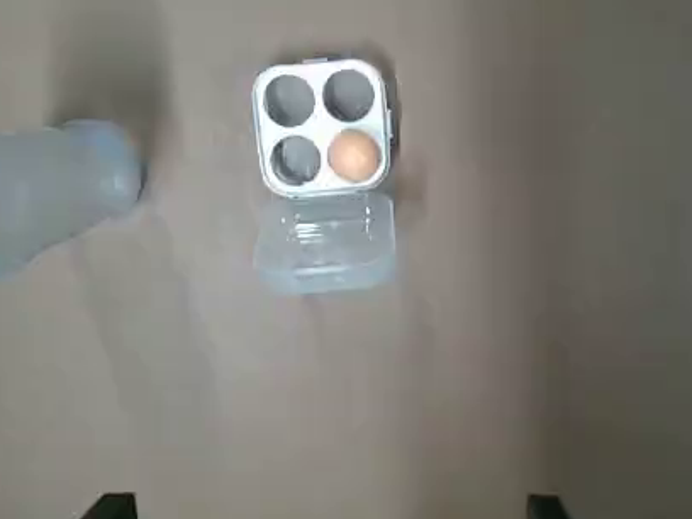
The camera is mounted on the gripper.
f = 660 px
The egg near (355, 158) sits 38.7 cm from the gripper's fingertips.
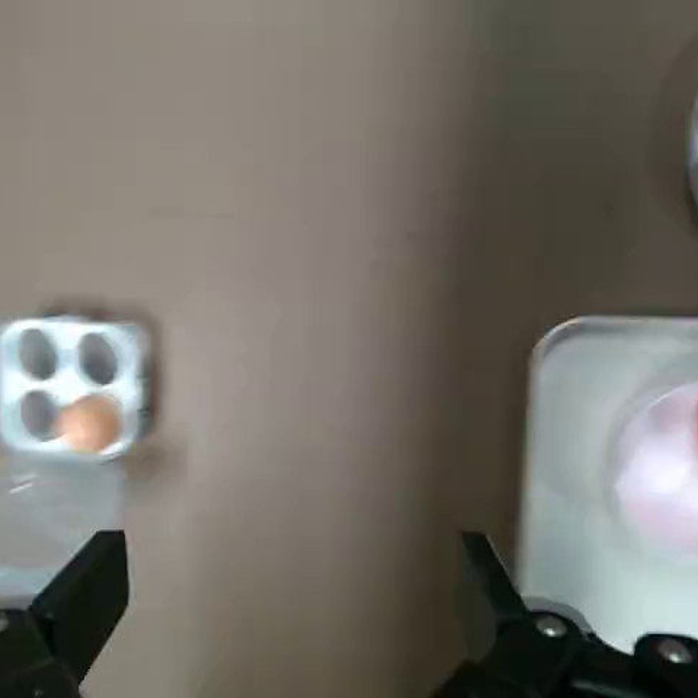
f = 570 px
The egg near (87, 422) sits 29.1 cm from the gripper's fingertips.
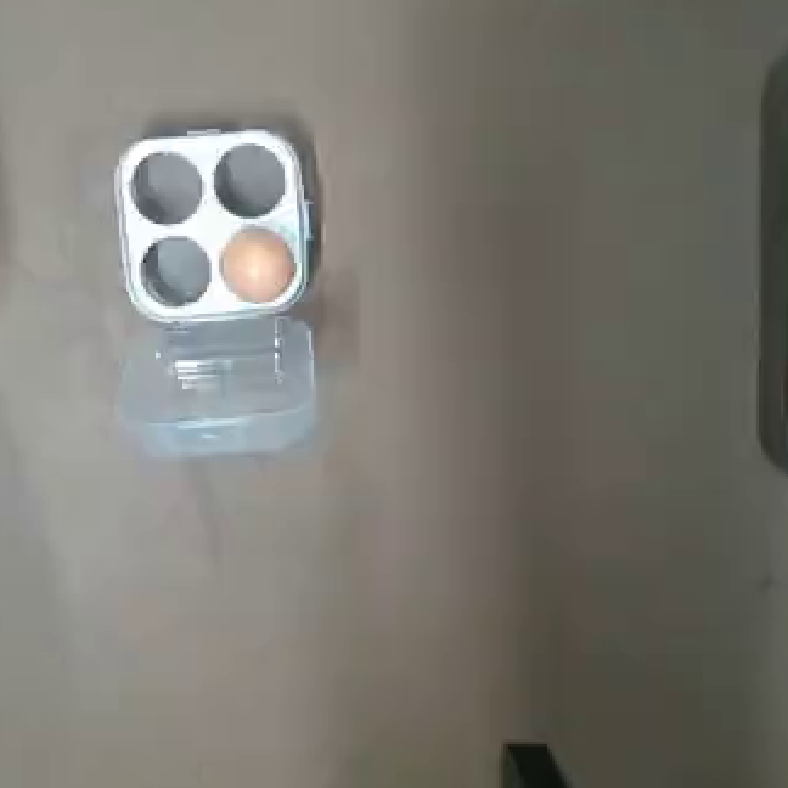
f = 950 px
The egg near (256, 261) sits 39.9 cm from the gripper's fingertips.
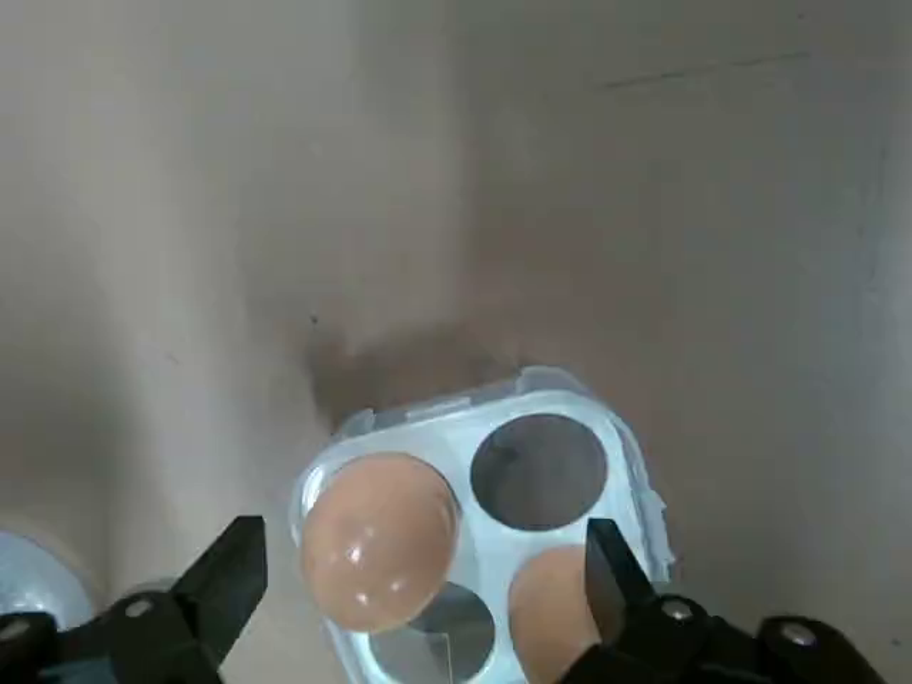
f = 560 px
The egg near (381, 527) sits 1.9 cm from the gripper's fingertips.
